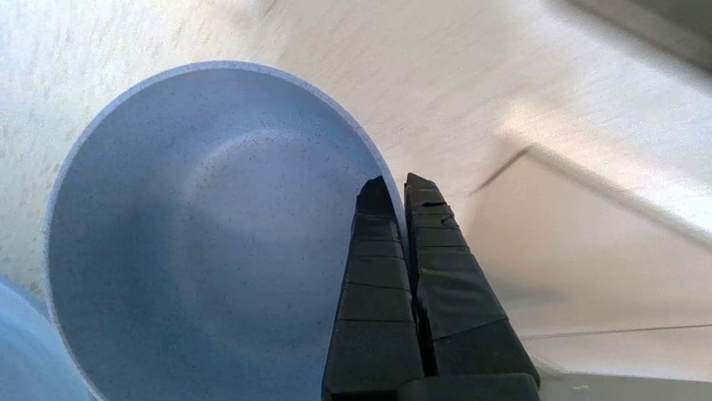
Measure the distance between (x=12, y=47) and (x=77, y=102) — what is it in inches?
2.03

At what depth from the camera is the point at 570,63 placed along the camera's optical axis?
32.6cm

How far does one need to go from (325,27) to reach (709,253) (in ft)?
1.32

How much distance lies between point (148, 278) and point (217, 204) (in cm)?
3.7

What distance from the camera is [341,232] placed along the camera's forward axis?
156 mm

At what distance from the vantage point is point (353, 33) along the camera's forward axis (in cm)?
29.7

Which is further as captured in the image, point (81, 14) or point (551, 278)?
point (551, 278)

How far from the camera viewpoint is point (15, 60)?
23.3 centimetres

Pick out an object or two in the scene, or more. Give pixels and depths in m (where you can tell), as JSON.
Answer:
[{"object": "plate", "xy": [4, 350]}, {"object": "dusty-blue bowl", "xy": [205, 239], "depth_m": 0.158}]

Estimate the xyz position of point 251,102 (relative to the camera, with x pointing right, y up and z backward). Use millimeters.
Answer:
(-37, 35, -142)

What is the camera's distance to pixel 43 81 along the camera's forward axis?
231mm

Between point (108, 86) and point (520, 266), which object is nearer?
point (108, 86)

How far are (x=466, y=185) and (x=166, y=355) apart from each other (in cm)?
20.2

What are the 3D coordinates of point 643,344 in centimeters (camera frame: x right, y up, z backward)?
(42.5, -21.3, -56.8)

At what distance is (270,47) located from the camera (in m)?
0.28

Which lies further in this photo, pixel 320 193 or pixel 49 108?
pixel 49 108

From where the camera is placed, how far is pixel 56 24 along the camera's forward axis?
9.66 inches

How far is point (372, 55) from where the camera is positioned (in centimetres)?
29.2
